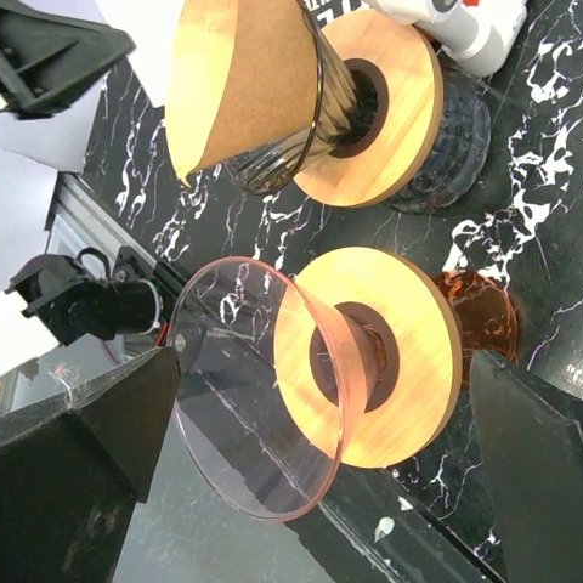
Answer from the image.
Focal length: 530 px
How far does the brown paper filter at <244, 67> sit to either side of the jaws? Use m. 0.036 m left
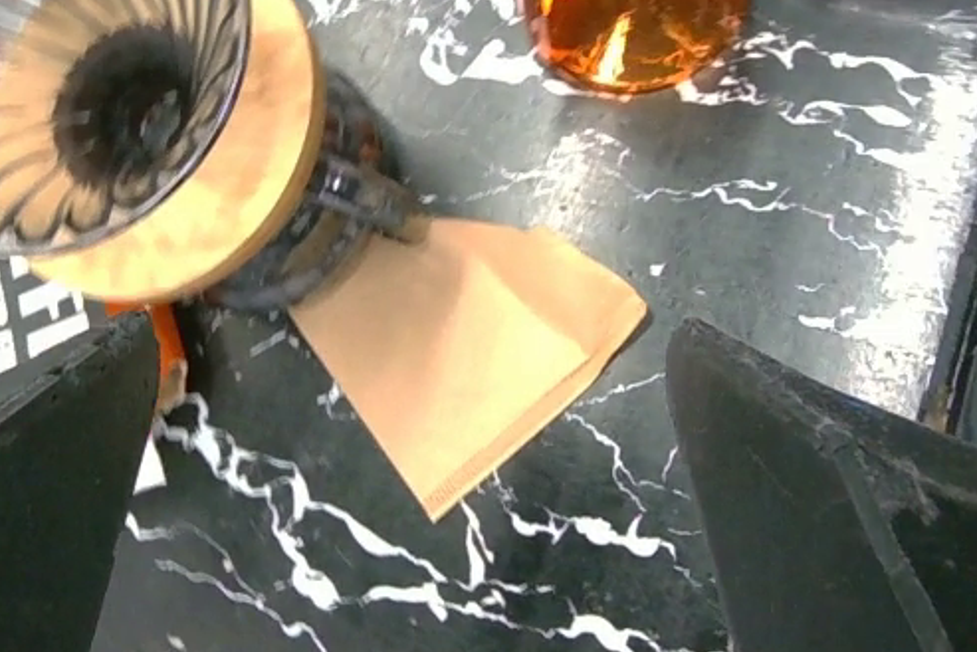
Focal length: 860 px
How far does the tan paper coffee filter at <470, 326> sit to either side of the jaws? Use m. 0.021 m right
